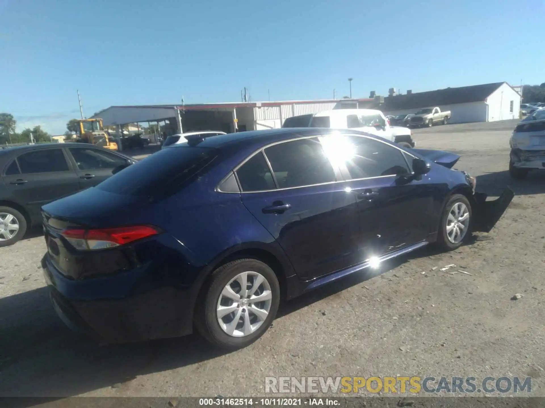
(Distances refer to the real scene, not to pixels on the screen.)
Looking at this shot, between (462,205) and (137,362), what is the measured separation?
13.4 feet

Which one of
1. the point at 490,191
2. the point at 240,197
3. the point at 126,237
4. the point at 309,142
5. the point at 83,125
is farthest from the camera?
the point at 83,125

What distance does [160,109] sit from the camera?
3234 cm

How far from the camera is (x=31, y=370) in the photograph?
10.3 ft

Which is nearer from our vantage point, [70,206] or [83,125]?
[70,206]

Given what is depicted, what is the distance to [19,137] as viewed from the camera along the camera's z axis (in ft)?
153

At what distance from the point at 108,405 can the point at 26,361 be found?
102cm

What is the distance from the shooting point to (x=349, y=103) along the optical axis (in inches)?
1539

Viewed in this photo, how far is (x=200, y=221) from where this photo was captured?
3020 millimetres

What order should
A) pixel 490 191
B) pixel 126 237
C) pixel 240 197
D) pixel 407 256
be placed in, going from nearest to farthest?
pixel 126 237 → pixel 240 197 → pixel 407 256 → pixel 490 191

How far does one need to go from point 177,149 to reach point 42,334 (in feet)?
6.78

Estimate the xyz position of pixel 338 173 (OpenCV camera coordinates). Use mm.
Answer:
(638, -295, 3943)

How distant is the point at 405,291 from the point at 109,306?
2.79m

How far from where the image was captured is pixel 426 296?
13.1 ft

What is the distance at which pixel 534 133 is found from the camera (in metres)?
8.52

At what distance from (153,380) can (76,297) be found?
81cm

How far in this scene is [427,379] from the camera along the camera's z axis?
9.26 ft

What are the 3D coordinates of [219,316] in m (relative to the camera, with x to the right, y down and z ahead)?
(-0.40, 0.85, 3.09)

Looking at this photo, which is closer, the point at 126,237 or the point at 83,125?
the point at 126,237

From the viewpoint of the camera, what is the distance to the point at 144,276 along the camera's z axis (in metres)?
2.79

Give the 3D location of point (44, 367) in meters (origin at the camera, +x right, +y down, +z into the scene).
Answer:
(-1.77, 1.27, 3.17)

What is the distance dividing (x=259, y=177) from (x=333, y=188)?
0.77 metres

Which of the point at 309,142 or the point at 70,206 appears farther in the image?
the point at 309,142
